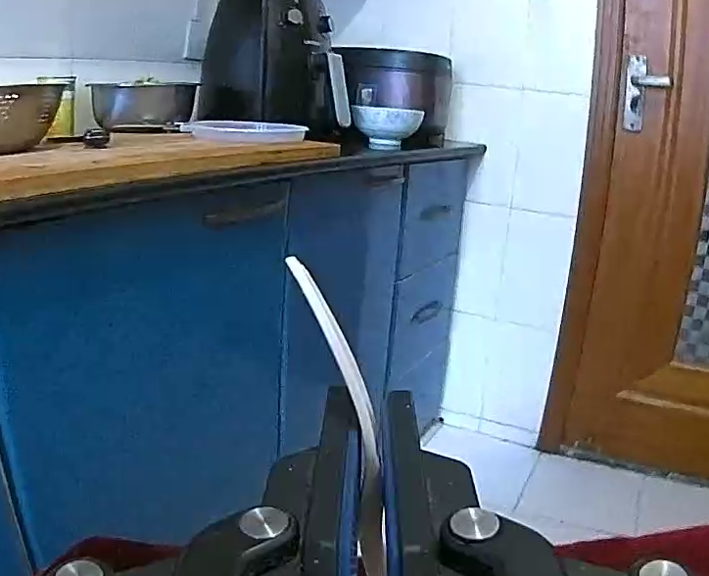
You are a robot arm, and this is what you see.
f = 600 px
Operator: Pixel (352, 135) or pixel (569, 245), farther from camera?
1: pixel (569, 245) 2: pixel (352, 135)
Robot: 1
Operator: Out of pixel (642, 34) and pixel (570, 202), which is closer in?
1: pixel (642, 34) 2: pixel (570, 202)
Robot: 1
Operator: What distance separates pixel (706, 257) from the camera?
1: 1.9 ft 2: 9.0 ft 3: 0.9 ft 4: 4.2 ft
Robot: 4
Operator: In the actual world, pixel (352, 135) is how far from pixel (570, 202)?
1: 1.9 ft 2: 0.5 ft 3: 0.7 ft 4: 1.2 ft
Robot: 1
